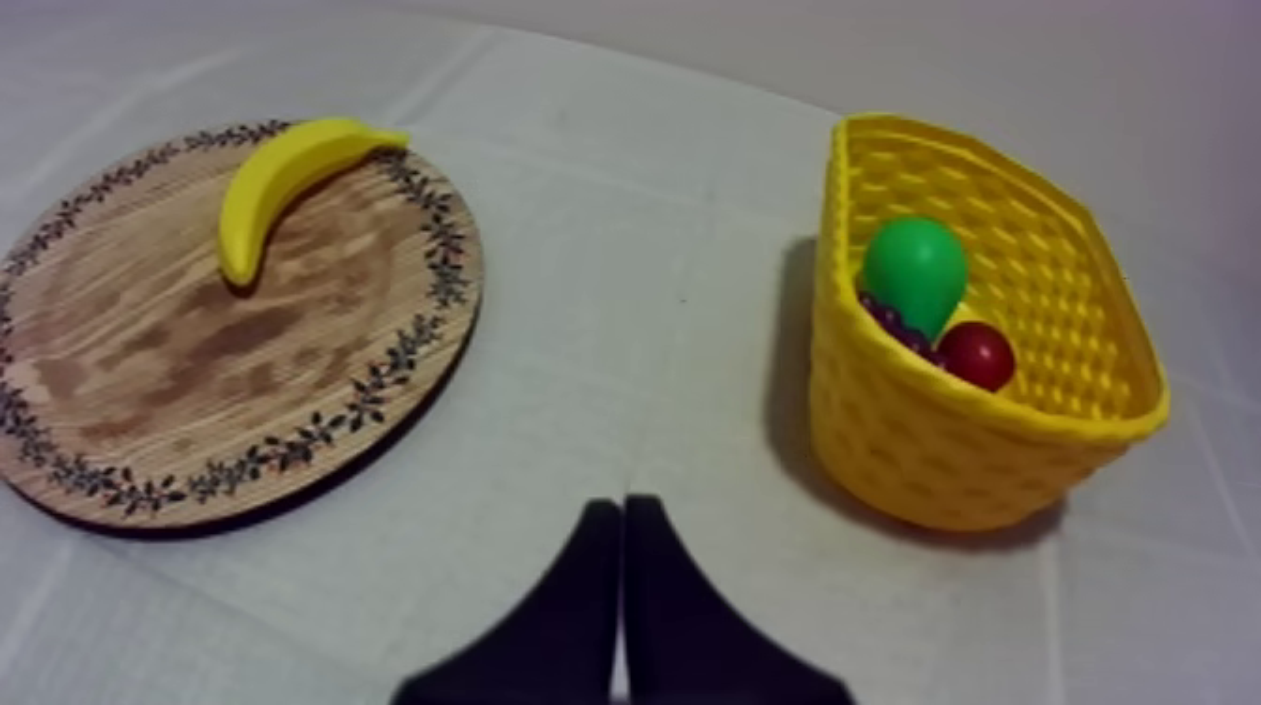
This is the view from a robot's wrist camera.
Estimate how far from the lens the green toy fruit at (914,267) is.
15.0 inches

